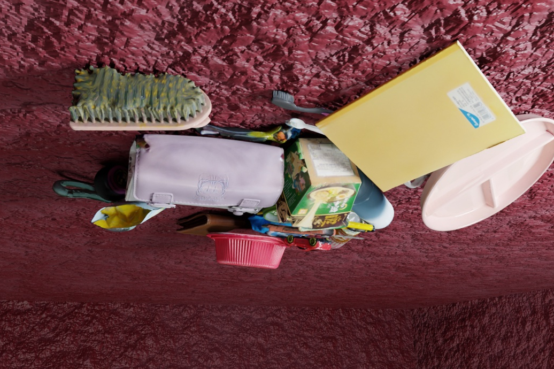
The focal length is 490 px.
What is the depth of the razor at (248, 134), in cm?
66.0
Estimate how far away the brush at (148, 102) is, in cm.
54.1
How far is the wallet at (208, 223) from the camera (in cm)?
108.1
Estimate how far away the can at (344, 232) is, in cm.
110.3
